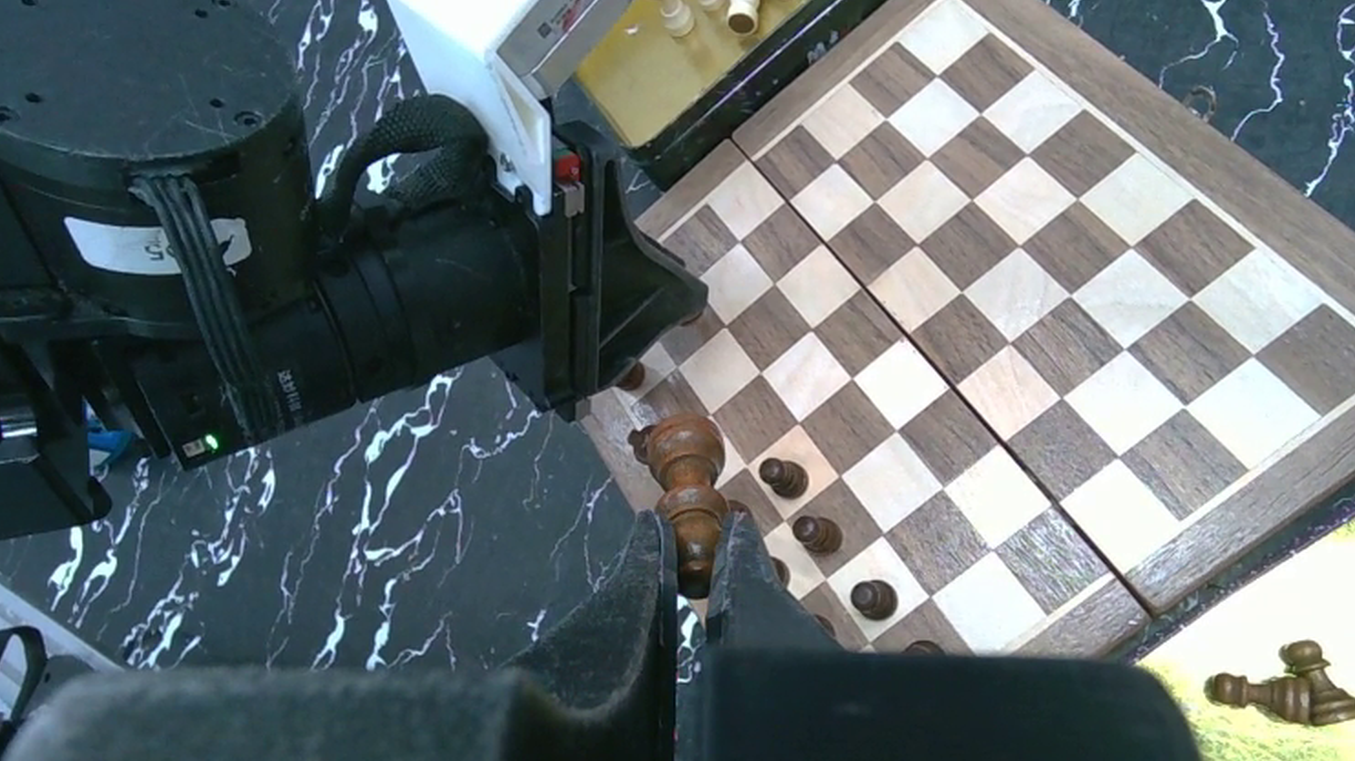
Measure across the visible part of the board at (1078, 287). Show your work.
Actual span ≈ 14.3 cm
Edges: (957, 395), (1235, 148)
Span in the image = √((1235 - 957)² + (395 - 148)²) = 372 px
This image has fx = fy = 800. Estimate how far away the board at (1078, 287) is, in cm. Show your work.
Depth = focal length · actual span / span in the image = 800 · 14.3 / 372 = 30.8 cm
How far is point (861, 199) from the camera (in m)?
0.360
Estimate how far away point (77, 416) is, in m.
0.196
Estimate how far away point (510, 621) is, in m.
0.403
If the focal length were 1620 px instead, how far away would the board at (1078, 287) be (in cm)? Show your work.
Depth = focal length · actual span / span in the image = 1620 · 14.3 / 372 = 62.3 cm
